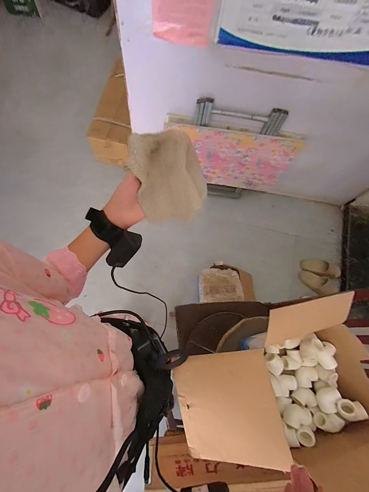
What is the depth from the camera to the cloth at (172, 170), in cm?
31.2
